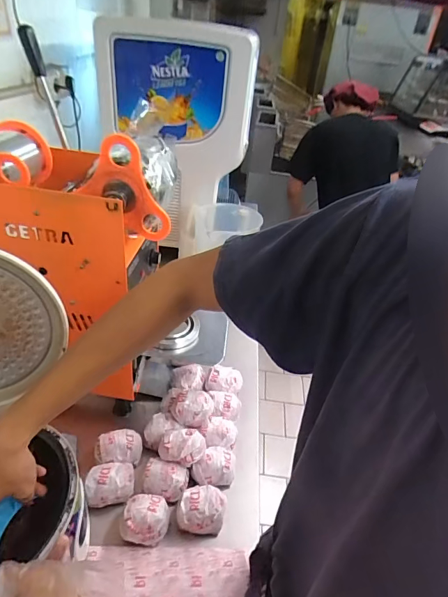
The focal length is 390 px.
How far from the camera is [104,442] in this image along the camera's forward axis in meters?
0.730

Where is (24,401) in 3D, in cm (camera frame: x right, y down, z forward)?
(-21.4, 11.1, 42.1)

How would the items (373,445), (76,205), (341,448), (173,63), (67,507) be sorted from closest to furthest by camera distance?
(373,445), (341,448), (67,507), (76,205), (173,63)

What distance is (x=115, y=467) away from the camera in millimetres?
687

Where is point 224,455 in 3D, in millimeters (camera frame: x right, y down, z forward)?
(0, 291, 726)

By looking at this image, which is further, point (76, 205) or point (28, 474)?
point (76, 205)

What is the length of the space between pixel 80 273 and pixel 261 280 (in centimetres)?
39.4

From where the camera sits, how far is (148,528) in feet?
2.024

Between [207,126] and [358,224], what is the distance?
0.949m

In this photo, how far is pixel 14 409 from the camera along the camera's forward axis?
0.418 metres

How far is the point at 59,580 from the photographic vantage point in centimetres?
38.8

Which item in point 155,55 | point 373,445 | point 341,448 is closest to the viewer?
point 373,445

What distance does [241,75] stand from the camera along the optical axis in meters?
1.066

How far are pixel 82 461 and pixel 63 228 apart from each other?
1.468 ft

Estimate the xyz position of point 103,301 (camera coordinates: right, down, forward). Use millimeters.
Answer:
(-208, 6, 675)

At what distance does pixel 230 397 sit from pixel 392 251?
62.4 centimetres

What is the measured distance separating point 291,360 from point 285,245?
128 millimetres

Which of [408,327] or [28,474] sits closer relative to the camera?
[408,327]

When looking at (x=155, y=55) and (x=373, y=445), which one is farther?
(x=155, y=55)

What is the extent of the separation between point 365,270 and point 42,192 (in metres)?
0.484

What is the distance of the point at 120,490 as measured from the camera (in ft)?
2.199

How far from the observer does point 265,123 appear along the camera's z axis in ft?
7.100

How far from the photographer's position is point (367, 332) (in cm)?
29.1
